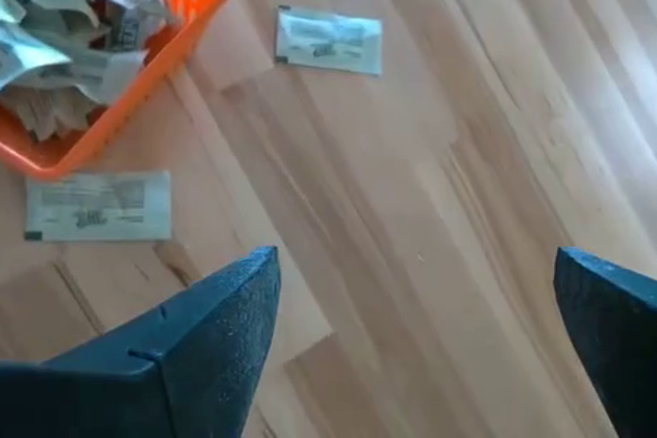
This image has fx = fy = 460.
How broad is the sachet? 3.2 centimeters
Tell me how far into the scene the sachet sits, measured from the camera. 21.9 centimeters
